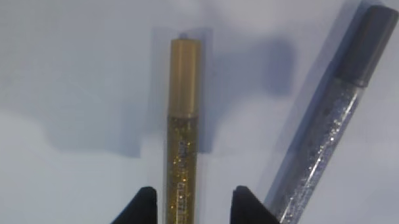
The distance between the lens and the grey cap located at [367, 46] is 13.7 cm.
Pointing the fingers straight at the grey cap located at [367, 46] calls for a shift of 7.2 cm to the right and 5.4 cm up.
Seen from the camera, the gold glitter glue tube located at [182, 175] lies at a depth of 14.6 cm.
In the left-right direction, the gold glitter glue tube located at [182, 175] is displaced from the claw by 0.5 cm to the left.
